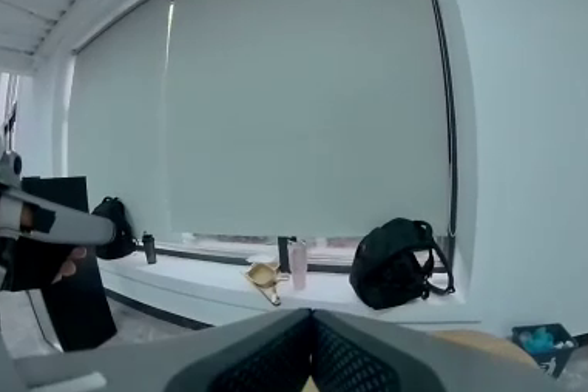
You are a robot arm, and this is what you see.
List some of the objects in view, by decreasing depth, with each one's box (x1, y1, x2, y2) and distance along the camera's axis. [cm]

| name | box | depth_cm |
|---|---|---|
| black backpack | [93, 196, 136, 261] | 154.6 |
| pink water bottle | [289, 241, 307, 290] | 109.3 |
| black backpack | [350, 218, 455, 309] | 89.5 |

